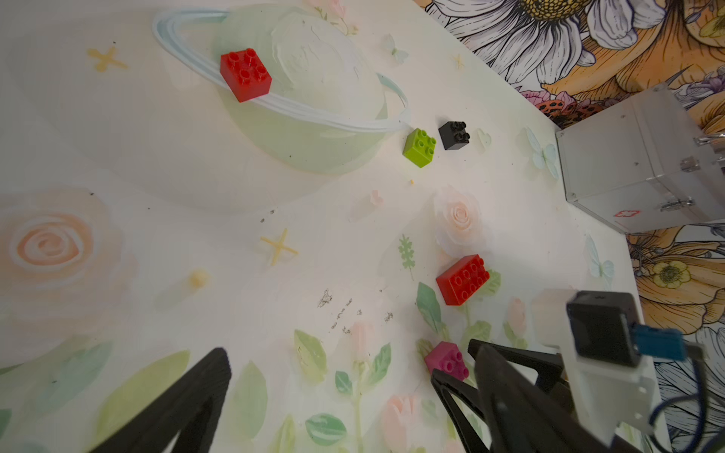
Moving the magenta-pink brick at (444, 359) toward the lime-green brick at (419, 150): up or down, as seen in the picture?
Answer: up
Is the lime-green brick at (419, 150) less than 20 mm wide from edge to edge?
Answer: No.
